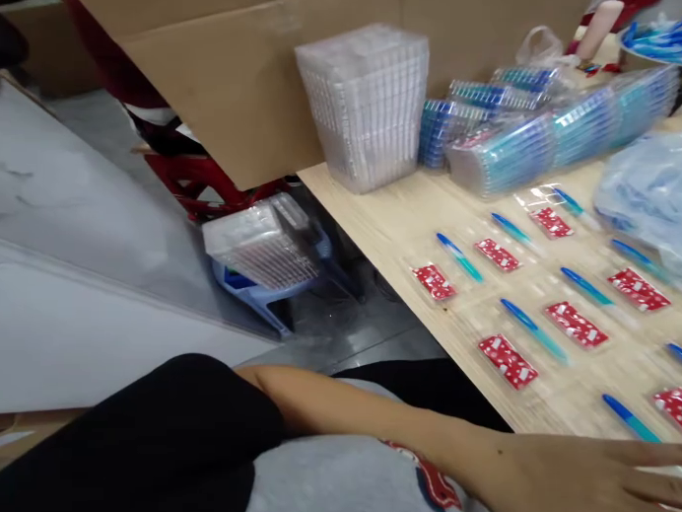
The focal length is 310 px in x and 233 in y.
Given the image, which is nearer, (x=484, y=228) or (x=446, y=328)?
(x=446, y=328)

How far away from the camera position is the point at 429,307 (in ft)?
1.44

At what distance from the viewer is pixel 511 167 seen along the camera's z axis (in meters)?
0.47

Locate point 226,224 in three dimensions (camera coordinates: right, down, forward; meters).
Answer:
(-0.226, -0.085, 0.647)

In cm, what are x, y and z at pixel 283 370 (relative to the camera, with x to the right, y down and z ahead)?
(-5.1, 13.8, 30.7)

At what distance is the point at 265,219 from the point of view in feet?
2.12

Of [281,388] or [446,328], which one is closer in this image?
[281,388]

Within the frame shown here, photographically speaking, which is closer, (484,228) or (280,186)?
(484,228)

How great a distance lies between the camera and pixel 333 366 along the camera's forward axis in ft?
3.57

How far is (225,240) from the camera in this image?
62.5 centimetres

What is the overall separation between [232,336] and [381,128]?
76.1 cm

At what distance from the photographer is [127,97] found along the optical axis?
32.52 inches

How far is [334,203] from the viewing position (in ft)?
1.91

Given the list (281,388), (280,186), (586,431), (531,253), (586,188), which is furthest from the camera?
(280,186)

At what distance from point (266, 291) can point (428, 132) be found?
2.057ft

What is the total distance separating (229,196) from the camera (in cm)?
135.0

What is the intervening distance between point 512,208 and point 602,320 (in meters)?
0.26

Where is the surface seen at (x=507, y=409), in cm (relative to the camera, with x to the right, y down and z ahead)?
(19.2, 23.4, 36.2)

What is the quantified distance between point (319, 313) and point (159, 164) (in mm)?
954

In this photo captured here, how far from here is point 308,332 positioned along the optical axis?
3.902ft

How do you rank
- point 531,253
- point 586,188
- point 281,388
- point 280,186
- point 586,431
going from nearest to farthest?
point 281,388, point 586,431, point 531,253, point 586,188, point 280,186

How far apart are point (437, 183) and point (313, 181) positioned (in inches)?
9.71

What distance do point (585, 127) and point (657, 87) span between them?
0.548ft
